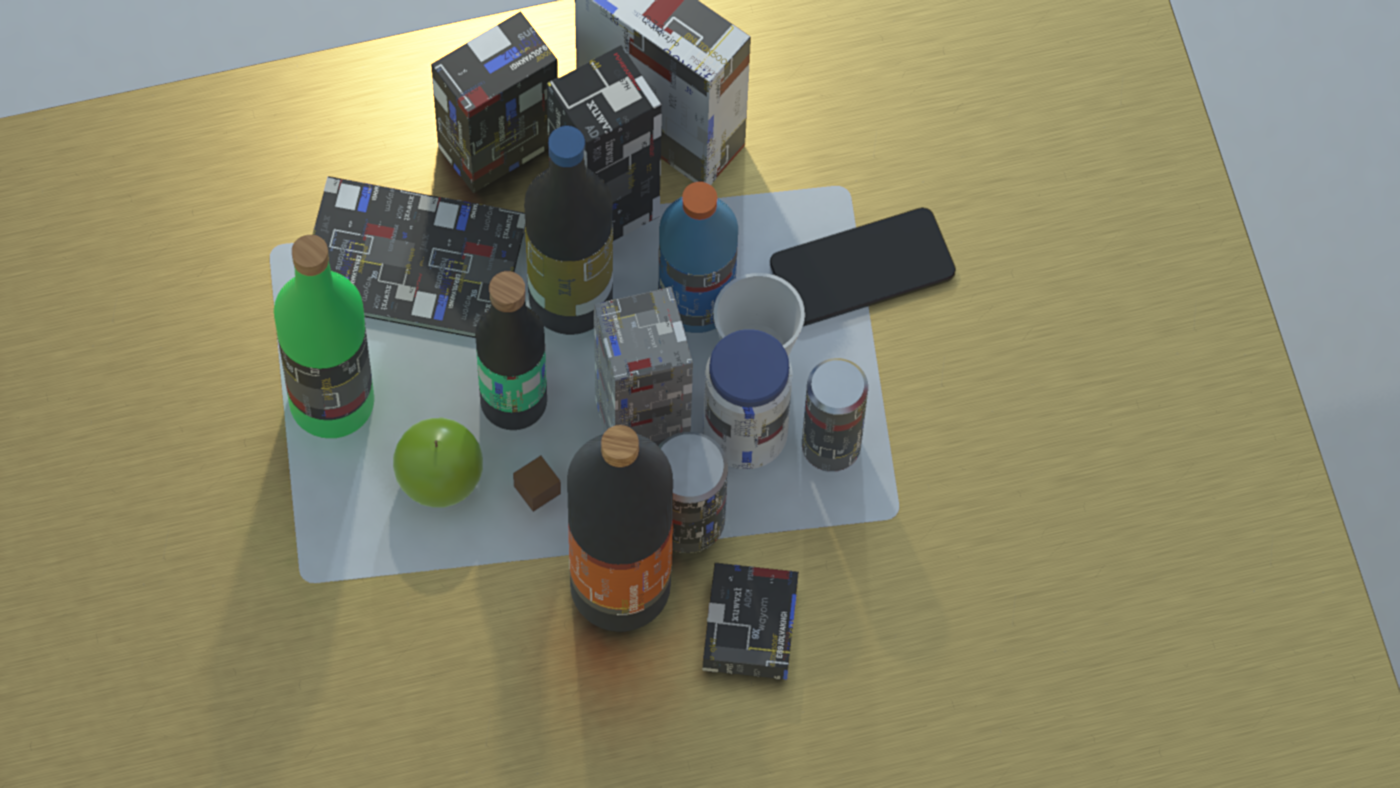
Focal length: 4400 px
How far away from the viewer does the box at (750, 620) sit (m)? Return JSON. Answer: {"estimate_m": 3.80}
Is the phone at (866, 264) less than 9.7 metres out from the lens? Return JSON. Answer: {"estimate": true}
What depth does the camera see the bottle at (568, 238) at (m)? Return JSON. Answer: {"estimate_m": 3.77}
From the bottle at (568, 238), how far is the spot at (504, 25) (m)? Return JSON. Answer: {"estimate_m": 0.24}
For this image, determine the depth of the spot at (504, 25). In m, please. Return JSON. Answer: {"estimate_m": 3.89}
